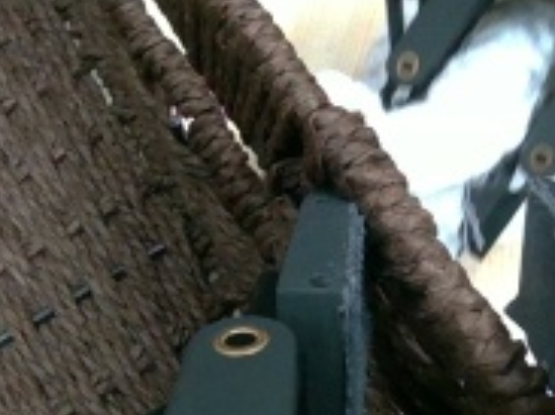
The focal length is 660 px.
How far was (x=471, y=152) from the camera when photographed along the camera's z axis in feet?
0.459

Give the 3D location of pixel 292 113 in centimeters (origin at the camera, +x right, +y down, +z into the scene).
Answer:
(0.3, -1.5, 10.4)

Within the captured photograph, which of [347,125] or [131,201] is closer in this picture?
[347,125]

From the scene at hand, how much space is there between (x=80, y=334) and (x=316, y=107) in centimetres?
12.9

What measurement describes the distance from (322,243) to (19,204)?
0.156 m

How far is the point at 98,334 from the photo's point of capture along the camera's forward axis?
20.1 cm

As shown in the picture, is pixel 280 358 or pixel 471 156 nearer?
pixel 280 358

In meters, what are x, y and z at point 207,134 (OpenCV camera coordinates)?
(-0.015, -0.017, 0.155)

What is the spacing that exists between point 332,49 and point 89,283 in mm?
120

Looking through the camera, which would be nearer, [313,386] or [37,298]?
[313,386]

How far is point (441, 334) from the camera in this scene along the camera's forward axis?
83mm

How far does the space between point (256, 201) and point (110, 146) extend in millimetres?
93

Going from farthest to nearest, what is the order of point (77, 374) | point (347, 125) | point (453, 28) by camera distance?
point (77, 374), point (453, 28), point (347, 125)

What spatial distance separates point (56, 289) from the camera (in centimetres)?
20.5

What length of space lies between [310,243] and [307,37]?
0.599 feet

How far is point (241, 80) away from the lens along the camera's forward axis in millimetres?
122

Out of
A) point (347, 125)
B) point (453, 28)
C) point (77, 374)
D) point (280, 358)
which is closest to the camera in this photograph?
point (280, 358)

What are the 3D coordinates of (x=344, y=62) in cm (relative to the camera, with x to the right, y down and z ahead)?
(2.6, -5.5, 24.8)

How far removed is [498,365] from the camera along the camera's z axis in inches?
3.06

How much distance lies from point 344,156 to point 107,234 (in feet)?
0.435

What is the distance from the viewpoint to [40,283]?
0.206m

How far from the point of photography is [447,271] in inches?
3.31

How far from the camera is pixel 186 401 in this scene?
0.063 metres
